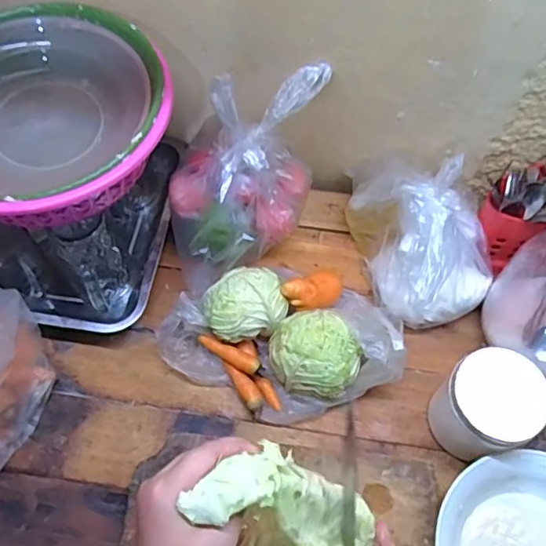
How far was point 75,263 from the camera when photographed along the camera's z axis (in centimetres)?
58.9

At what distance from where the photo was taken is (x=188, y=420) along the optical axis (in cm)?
60.2

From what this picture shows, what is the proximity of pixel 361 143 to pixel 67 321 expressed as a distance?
0.406 meters

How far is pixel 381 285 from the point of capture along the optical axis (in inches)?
25.23

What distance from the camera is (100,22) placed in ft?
1.982

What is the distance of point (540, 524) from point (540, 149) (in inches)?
16.00

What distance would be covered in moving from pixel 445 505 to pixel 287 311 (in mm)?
244

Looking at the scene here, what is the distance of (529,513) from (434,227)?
0.292 m

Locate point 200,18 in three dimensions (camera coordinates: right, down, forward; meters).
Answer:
(-0.077, -0.271, 0.595)

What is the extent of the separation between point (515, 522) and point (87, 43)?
657mm

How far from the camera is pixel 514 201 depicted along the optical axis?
1.923 ft

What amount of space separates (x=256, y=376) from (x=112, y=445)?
0.166 m

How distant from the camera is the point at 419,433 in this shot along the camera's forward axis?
595mm

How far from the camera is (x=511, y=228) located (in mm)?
627

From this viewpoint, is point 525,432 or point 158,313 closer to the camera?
point 525,432

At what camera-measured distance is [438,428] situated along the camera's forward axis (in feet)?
1.928

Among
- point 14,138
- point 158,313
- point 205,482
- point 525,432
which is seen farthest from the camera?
point 158,313

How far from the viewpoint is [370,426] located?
1.973ft

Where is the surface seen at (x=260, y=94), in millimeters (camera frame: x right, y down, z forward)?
(-14, -210, 658)

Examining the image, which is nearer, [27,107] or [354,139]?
[27,107]

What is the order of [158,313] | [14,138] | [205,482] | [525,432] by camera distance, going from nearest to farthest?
[205,482] < [525,432] < [14,138] < [158,313]

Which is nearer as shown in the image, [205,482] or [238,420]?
[205,482]

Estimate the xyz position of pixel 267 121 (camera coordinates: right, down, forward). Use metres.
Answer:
(-0.006, -0.164, 0.603)
